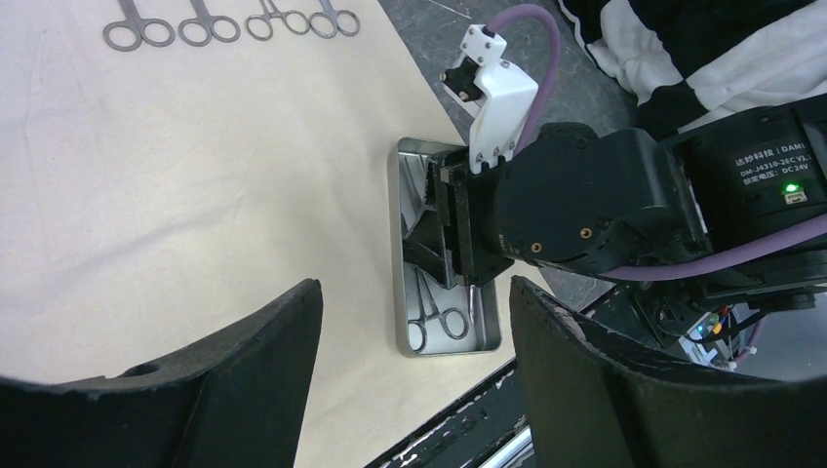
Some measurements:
[request] Is the gripper currently to the right of the small rectangular steel tray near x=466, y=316, so that it must move left?
a) No
b) Yes
[reply] a
[request] How far past the fingertips, in the pointing direction, is the small rectangular steel tray?
a) 17.7 cm
b) 11.0 cm
[reply] b
